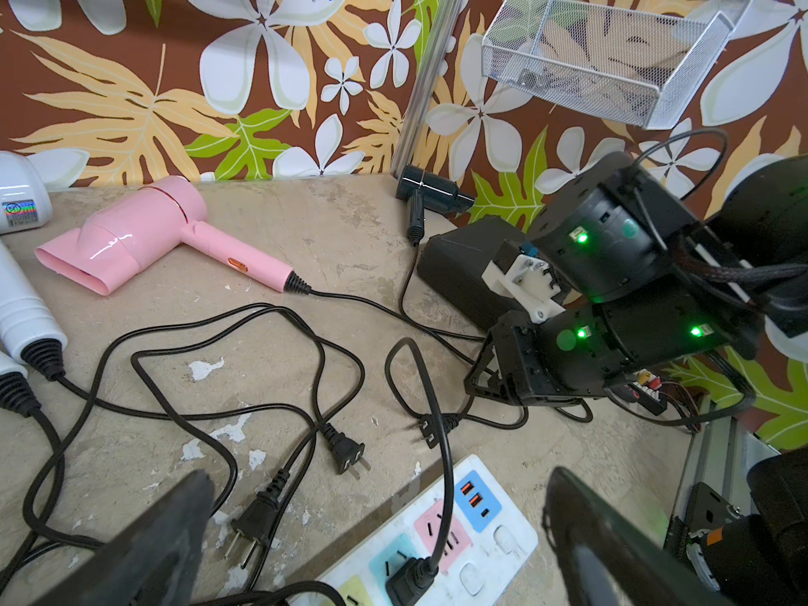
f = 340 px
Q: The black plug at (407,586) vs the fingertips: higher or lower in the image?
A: lower
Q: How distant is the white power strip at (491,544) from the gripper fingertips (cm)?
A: 22.1
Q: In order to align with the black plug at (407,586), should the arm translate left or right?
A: right
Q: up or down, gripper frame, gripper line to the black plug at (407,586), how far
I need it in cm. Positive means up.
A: -15.6
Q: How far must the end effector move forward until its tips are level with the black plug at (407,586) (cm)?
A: 5.0
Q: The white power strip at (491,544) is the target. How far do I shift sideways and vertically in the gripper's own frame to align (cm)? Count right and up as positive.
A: (8.3, -18.4)
